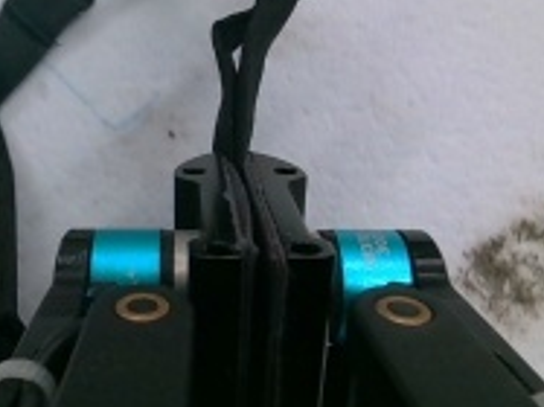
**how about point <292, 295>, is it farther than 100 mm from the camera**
nope

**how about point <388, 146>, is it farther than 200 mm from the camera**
nope

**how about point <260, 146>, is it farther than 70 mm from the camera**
yep

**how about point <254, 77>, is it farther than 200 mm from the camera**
nope

